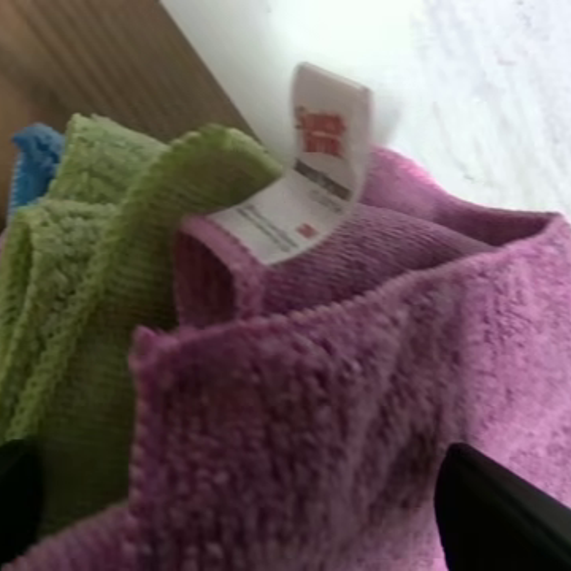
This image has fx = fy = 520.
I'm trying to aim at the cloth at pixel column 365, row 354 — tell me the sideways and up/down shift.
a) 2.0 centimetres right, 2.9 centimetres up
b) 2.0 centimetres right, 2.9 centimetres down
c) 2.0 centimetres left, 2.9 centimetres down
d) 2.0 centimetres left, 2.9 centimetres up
a)
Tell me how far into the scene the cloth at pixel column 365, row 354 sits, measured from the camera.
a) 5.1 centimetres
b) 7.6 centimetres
b)
